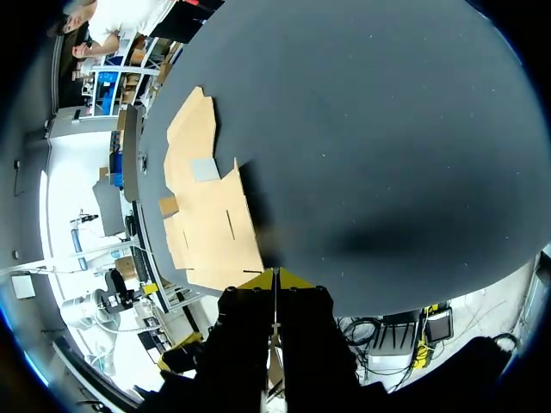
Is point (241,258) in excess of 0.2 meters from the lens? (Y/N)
Y

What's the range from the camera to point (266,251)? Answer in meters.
0.22 meters

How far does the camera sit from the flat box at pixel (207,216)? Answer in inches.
12 inches

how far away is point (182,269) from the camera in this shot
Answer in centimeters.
43 centimeters

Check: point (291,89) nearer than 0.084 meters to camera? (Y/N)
N

